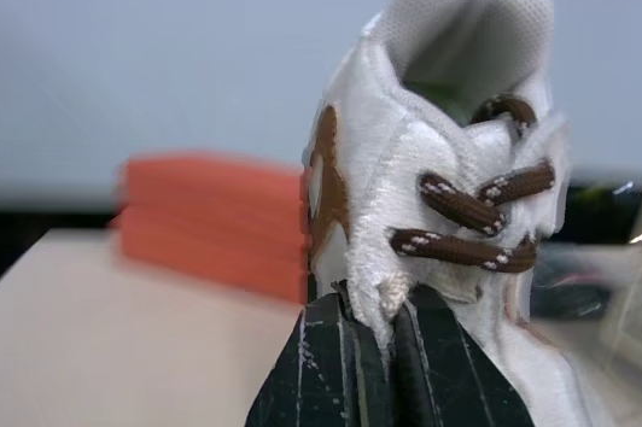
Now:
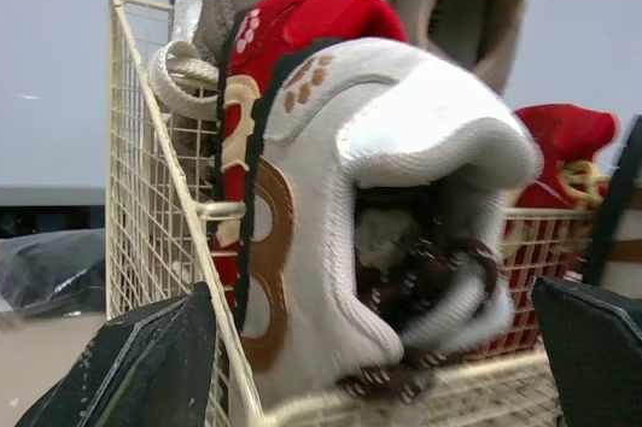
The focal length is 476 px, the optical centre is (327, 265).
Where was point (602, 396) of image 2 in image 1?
on the gripper
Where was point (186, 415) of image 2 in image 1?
on the gripper
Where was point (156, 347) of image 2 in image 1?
on the gripper
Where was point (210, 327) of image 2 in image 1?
on the gripper
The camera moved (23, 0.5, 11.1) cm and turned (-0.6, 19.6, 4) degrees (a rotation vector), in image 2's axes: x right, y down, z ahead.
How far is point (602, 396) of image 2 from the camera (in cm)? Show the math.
In image 1: it moves with the camera, so can't triangulate
Depth ≈ 7.6 cm
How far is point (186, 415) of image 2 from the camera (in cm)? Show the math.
In image 1: it moves with the camera, so can't triangulate
Depth ≈ 7.9 cm
